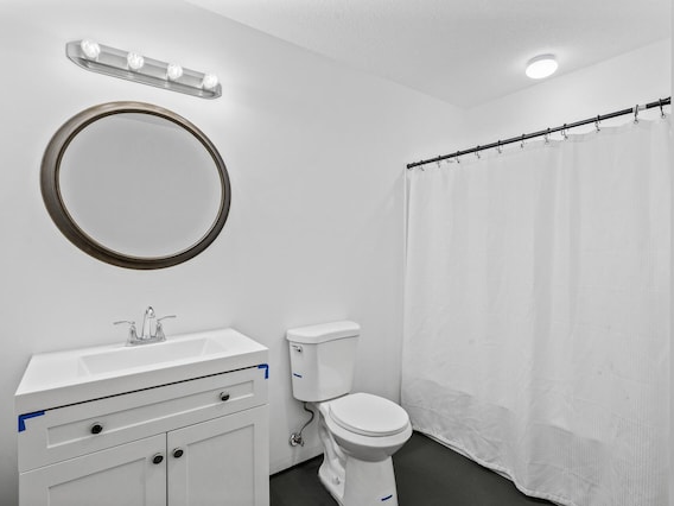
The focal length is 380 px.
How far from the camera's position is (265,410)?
163cm

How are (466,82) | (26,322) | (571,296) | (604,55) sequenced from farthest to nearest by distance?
(466,82) → (604,55) → (571,296) → (26,322)

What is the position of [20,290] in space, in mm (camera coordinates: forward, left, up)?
(1546, 1256, -149)

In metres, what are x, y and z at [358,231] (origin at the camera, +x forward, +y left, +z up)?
(2.54, -0.15, 0.15)

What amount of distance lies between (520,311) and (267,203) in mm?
1530

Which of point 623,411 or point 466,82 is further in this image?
point 466,82

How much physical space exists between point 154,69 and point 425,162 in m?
1.68

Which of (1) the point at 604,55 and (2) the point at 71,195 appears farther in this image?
(1) the point at 604,55

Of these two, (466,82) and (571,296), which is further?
(466,82)

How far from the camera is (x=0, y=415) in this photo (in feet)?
4.95

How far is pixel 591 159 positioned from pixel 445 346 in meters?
1.36

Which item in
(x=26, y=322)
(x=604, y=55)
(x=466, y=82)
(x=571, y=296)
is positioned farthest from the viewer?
(x=466, y=82)

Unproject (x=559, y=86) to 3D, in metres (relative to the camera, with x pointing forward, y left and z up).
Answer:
(2.54, -1.50, 1.12)

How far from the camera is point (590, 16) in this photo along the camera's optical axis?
6.20 feet

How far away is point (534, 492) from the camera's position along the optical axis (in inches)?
76.9

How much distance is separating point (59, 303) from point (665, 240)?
254 centimetres

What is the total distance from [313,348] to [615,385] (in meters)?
1.46

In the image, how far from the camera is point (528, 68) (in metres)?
2.38

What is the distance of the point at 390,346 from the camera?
2744mm

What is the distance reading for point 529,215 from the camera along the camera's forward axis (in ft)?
6.76

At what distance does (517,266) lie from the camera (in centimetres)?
211

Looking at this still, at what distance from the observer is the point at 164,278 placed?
6.03 feet

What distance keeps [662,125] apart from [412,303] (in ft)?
5.46
